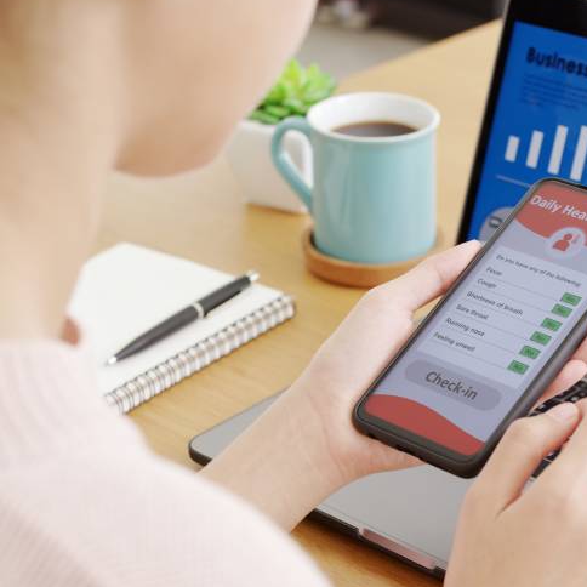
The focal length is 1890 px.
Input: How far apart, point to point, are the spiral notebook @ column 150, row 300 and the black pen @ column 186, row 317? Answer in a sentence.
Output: Measured in 3D, the distance from the spiral notebook @ column 150, row 300 to the black pen @ column 186, row 317 is 3.9 centimeters.
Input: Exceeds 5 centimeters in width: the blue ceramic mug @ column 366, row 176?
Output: yes
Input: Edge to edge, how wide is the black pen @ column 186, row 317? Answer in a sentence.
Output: The true width of the black pen @ column 186, row 317 is 1.0 centimeters.
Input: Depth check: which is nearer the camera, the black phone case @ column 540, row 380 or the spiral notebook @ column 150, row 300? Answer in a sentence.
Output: Of the black phone case @ column 540, row 380 and the spiral notebook @ column 150, row 300, the shallower in depth is the black phone case.
